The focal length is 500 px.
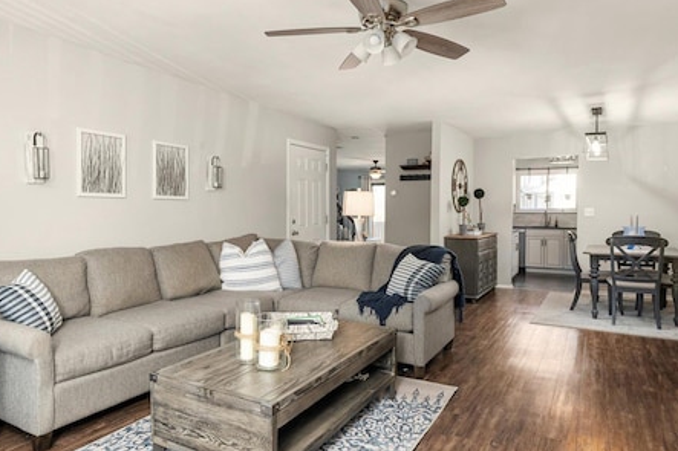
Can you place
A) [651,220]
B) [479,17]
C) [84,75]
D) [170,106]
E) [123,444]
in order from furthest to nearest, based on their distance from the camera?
1. [651,220]
2. [170,106]
3. [84,75]
4. [479,17]
5. [123,444]

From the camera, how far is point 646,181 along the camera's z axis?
700cm

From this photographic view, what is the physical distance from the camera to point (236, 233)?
5157mm

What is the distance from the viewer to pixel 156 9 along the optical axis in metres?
2.85

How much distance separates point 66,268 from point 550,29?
348 centimetres

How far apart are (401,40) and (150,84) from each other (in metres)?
2.44

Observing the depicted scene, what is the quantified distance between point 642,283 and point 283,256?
12.3 ft

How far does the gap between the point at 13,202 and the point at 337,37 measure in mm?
2388

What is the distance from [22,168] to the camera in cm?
319

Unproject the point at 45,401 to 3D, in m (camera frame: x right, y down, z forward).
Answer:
(-1.46, 0.87, 2.41)

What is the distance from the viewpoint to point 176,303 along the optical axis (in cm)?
366

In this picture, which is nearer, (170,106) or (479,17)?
(479,17)

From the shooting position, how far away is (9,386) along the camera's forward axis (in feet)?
8.24

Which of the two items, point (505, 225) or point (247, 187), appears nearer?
point (247, 187)

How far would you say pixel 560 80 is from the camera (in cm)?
441

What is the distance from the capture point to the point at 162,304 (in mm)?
3598

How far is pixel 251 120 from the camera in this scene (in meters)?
5.30

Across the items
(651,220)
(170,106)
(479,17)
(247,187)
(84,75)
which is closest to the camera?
(479,17)

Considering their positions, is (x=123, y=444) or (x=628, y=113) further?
(x=628, y=113)

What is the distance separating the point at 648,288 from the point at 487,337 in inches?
74.1

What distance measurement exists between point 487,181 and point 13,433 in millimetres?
6873

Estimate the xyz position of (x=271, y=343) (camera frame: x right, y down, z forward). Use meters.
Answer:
(-0.32, 0.55, 2.31)

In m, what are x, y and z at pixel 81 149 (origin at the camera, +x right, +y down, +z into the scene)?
(-1.89, -0.56, 3.56)
